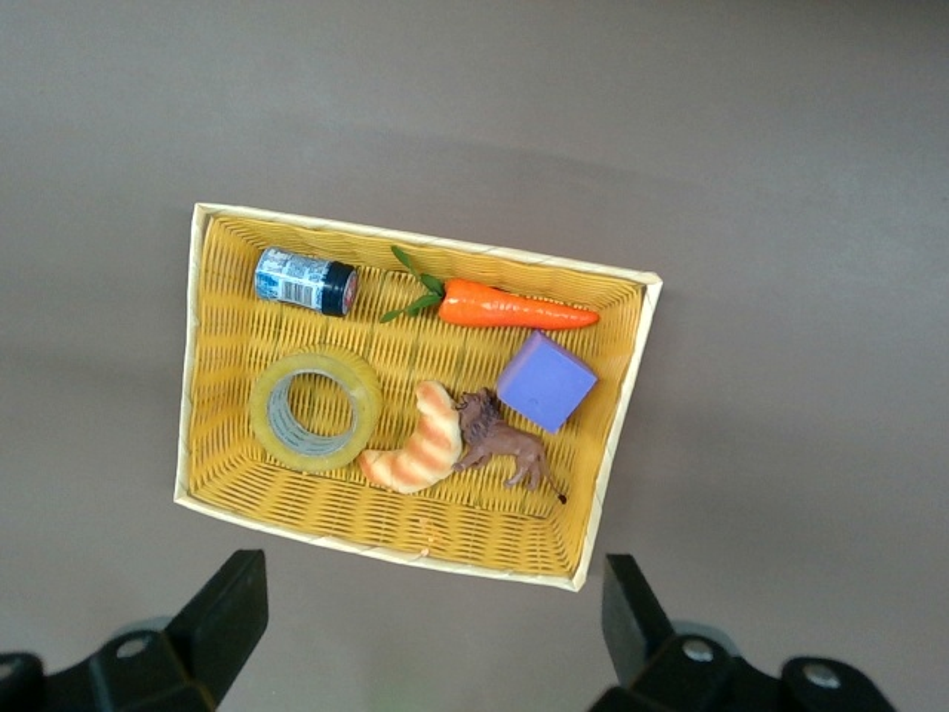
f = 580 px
How far must you still advance to be level with the yellow basket near (430, 245) in inches?
12.5
quick check: the yellow basket near (430, 245) left or right of the tool tip
left
